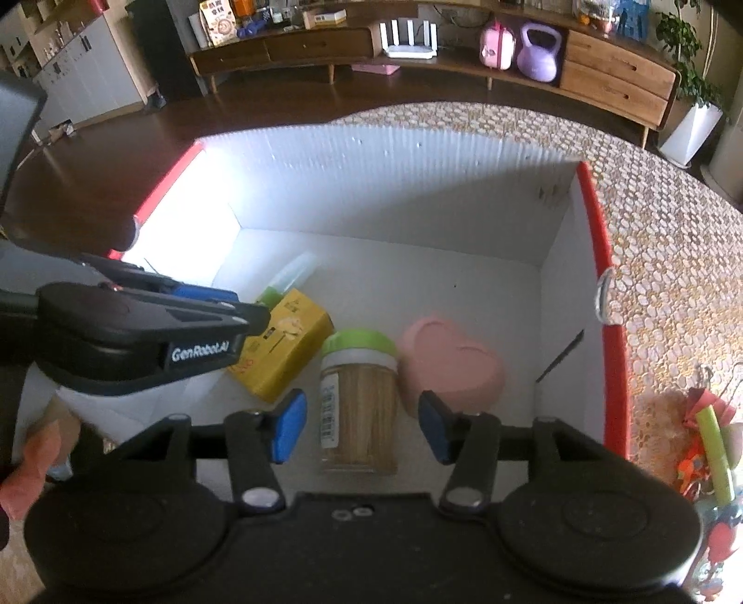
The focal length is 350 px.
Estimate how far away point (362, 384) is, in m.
0.18
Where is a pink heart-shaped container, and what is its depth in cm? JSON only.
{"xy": [453, 367], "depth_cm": 19.7}
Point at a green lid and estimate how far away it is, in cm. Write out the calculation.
Position in the image: (361, 340)
Edge pixels: (324, 342), (393, 343)
Span in the image = √((393 - 324)² + (343 - 342)²) = 69 px
Physical span ≈ 3.9 cm
Depth = focal length × physical span / span in the image = 350 × 3.9 / 69 = 19.8 cm
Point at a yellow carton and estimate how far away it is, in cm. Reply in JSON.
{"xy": [283, 358], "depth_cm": 20.3}
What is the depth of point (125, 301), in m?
0.09
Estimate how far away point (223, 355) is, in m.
0.12
